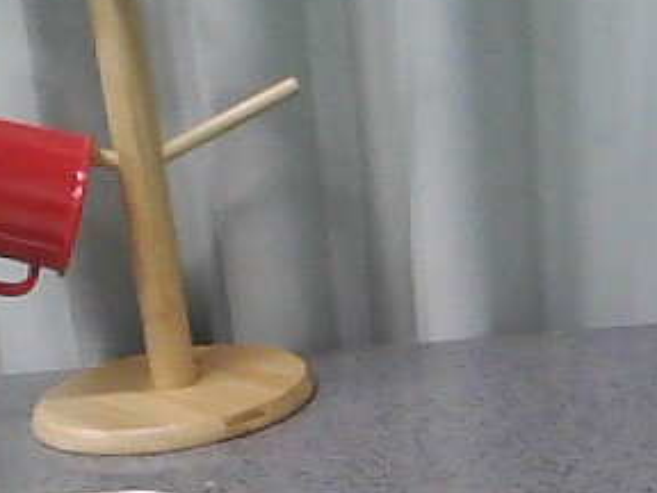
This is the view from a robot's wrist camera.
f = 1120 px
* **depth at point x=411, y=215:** 66.9 cm
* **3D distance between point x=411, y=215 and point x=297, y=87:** 11.5 cm
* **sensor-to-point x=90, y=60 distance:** 68.3 cm
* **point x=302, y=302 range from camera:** 68.3 cm
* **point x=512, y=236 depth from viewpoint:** 66.8 cm
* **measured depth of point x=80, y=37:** 67.8 cm
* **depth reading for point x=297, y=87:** 60.1 cm
